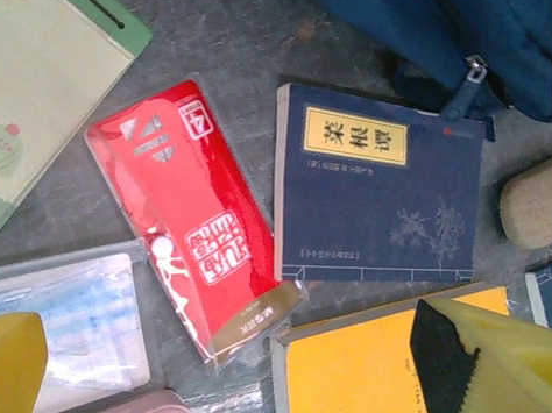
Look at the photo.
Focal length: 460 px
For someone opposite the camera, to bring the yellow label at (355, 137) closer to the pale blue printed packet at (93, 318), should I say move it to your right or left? right
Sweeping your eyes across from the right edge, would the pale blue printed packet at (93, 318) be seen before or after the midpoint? after
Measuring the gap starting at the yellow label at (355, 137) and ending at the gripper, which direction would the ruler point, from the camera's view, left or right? left
